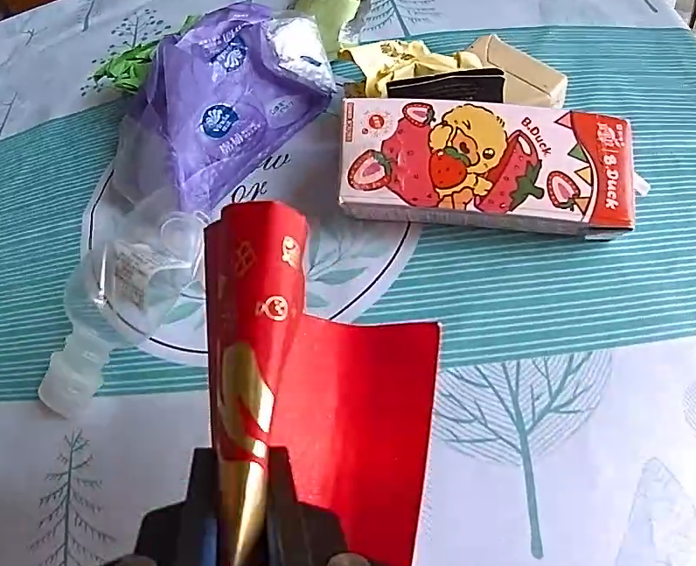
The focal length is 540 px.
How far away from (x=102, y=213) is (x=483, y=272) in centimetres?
22.4

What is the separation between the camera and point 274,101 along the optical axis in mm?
308

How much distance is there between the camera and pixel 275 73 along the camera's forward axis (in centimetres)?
30.5

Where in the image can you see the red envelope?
[278, 384]

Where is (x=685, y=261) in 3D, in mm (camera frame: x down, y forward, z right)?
(-15, 238, 178)

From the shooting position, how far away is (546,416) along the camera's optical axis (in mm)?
215

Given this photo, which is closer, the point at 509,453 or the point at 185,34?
the point at 509,453

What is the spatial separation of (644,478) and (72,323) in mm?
290

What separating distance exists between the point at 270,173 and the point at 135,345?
0.394 feet

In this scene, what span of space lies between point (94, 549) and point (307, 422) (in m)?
0.16

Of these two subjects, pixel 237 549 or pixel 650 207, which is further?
pixel 650 207

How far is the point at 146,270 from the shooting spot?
25.9cm

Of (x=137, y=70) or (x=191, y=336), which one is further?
(x=137, y=70)

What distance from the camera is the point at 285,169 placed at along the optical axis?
0.29 m

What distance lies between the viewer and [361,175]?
23.7 centimetres

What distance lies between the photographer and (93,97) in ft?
1.19

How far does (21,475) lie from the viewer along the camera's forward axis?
229 mm

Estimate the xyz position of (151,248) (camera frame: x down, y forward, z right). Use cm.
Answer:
(-1.9, 26.1, -10.0)
